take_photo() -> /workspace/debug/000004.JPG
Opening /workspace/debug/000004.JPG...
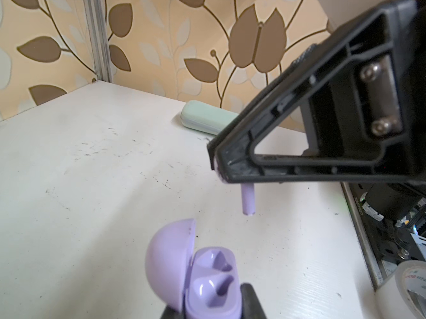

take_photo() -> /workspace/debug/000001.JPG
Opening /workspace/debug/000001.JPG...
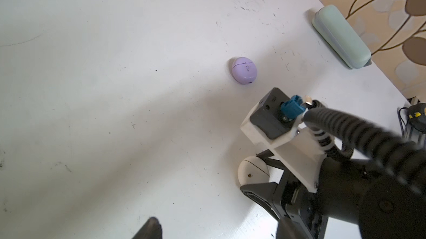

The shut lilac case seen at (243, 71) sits 323 millimetres from the camera.
